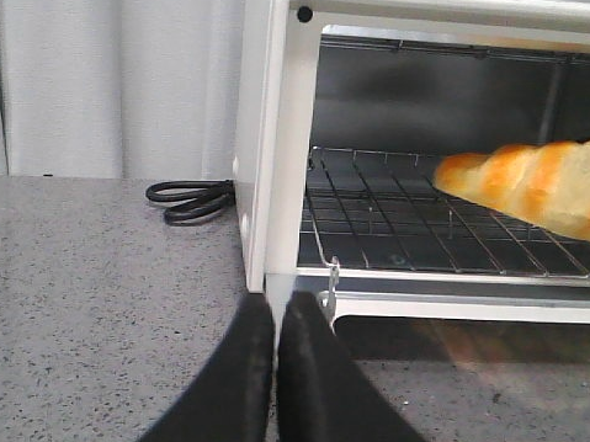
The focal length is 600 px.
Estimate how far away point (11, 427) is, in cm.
29.1
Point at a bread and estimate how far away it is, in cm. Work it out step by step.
Pixel: (584, 191)
Edges: (551, 229), (565, 141)
Size in the image = sqrt((565 - 551)^2 + (229 - 141)^2) = 89 px
Actual size: about 5.4 cm
Depth = focal length * actual size / size in the image = 600 * 5.4 / 89 = 36.4 cm
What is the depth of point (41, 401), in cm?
30.9
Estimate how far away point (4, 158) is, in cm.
62.6
